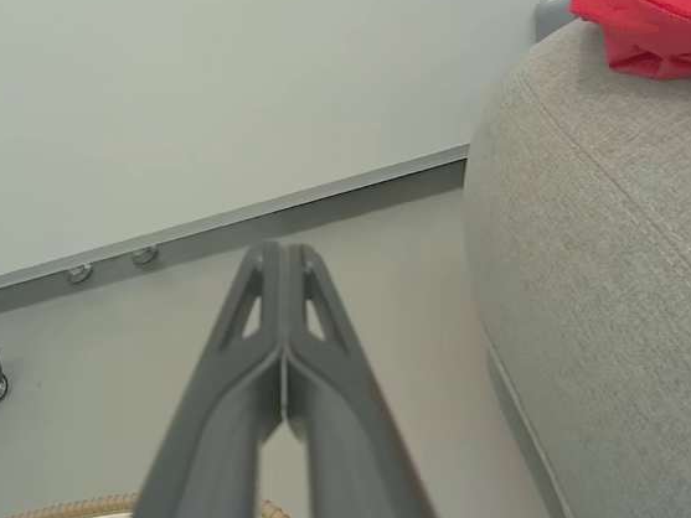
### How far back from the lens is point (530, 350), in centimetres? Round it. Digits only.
37

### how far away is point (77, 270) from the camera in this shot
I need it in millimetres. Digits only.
842

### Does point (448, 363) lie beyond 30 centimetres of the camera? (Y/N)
Y

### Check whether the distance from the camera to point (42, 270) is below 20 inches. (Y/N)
N

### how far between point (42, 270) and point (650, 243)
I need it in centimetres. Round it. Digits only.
74

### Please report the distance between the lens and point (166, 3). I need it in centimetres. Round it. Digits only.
58

